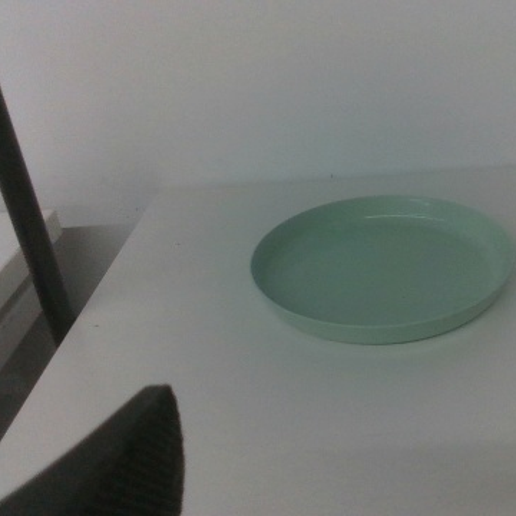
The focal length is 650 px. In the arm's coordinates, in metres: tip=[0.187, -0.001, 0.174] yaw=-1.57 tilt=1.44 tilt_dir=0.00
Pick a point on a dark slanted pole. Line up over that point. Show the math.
Dark slanted pole: at (5, 166)
Going straight down, the gripper lands: below the image
Error right in the image ≈ -0.209 m
Error up in the image ≈ 0.288 m
Image right, in the arm's axes = (cos(yaw), sin(yaw)) = (cos(-1.57), sin(-1.57)) = (0.001, -1.000)
Image up, in the arm's axes = (-sin(yaw), cos(yaw)) = (1.000, 0.001)
Move = error right × image right + error up × image up = -0.209 × (0.001, -1.000) + 0.288 × (1.000, 0.001) = (0.288, 0.209) m
Goal = tip + move = (0.187, -0.001) + (0.288, 0.209) = (0.475, 0.208) m
Length of the move = √(0.288² + 0.209²) = 0.356 m
Lined up already (within 0.02 m)? 0.356 ≥ 0.02, so no
